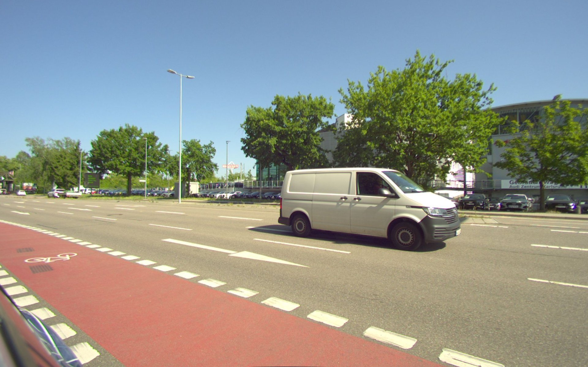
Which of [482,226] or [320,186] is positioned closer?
[320,186]

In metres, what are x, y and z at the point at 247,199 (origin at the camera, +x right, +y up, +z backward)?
(-5.35, -2.19, -39.25)

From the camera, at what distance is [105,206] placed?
26.1 m

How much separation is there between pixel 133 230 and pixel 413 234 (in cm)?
933

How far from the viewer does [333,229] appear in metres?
7.95

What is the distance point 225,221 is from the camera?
1333 centimetres

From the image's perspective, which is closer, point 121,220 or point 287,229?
point 287,229

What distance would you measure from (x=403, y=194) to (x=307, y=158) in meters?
23.6

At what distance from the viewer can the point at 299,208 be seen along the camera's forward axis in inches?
341

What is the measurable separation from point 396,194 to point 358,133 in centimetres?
1728

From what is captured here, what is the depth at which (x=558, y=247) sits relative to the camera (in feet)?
23.7

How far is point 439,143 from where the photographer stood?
2253 cm

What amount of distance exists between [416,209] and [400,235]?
820 millimetres

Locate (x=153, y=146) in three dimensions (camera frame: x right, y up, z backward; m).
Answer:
(-26.72, 6.77, -60.02)

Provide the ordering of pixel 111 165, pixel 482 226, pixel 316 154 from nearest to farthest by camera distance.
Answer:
pixel 482 226, pixel 316 154, pixel 111 165

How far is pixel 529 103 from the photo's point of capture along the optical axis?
114 ft

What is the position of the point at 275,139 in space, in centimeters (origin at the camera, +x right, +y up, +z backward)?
(-134, 394, -2886)

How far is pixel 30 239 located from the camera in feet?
30.6

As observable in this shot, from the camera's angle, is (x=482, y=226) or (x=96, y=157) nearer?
(x=482, y=226)

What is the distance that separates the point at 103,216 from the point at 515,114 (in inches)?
1790

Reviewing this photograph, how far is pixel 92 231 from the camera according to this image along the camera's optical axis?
10.8 meters

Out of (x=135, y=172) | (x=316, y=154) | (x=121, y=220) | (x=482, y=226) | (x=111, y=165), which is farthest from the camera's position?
(x=135, y=172)

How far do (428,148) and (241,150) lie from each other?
1722 cm
